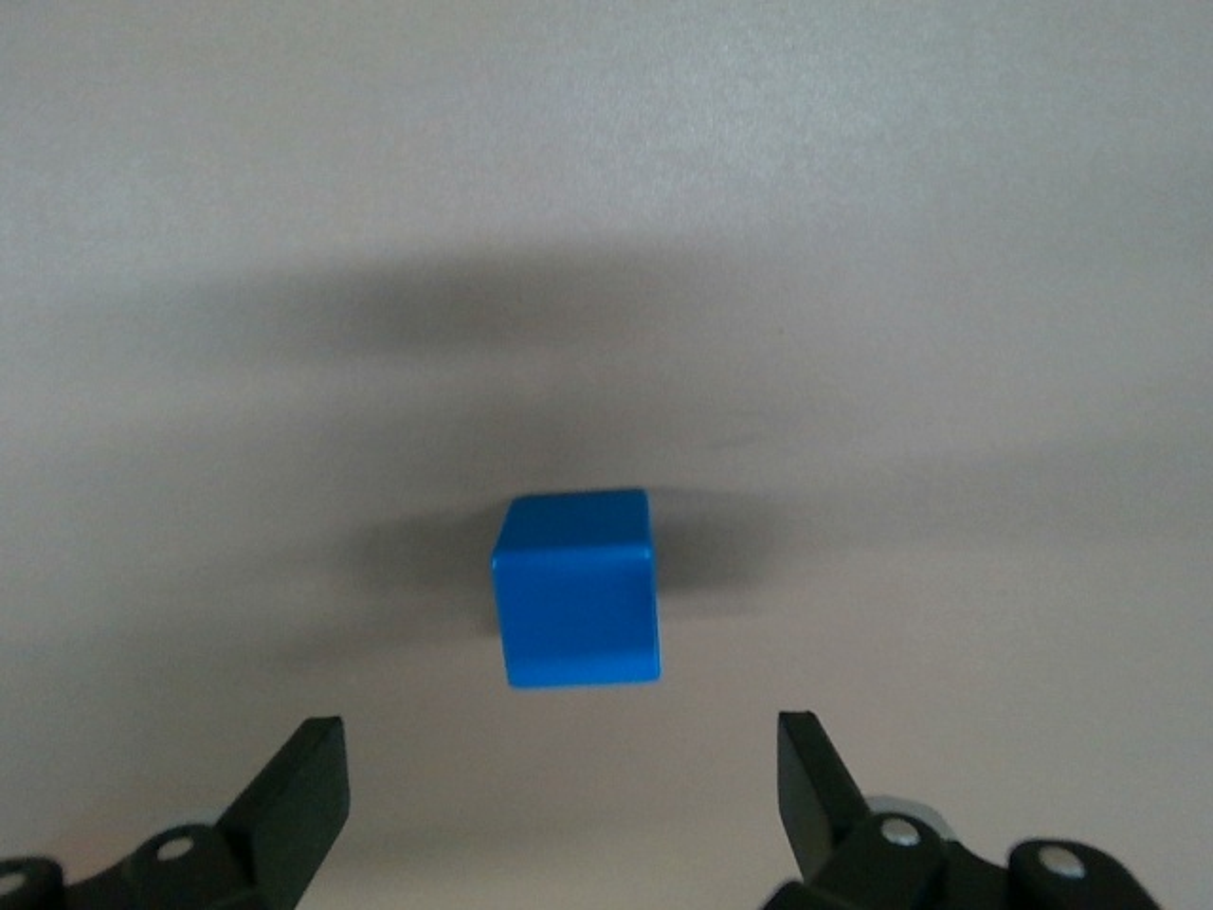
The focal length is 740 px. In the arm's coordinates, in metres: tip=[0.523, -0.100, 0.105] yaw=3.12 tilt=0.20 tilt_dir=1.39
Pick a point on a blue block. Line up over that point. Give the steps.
Blue block: pixel (579, 590)
Going straight down, the gripper lands at: (579, 592)
Gap right in the picture ≈ 0.000 m
Gap up in the picture ≈ 0.001 m
Picture right, in the arm's axes = (cos(yaw), sin(yaw)) = (cos(3.12), sin(3.12)) = (-1.000, 0.022)
Picture up, in the arm's axes = (-sin(yaw), cos(yaw)) = (-0.022, -1.000)
Move = gap right × picture right + gap up × picture up = 0.000 × (-1.000, 0.022) + 0.001 × (-0.022, -1.000) = (0.000, -0.001) m
New position = tip + move = (0.523, -0.100) + (0.000, -0.001) = (0.523, -0.101) m
Length of the move = √(0.000² + (-0.001)²) = 0.001 m
Lined up already (within 0.02 m)? 0.001 < 0.02, so yes
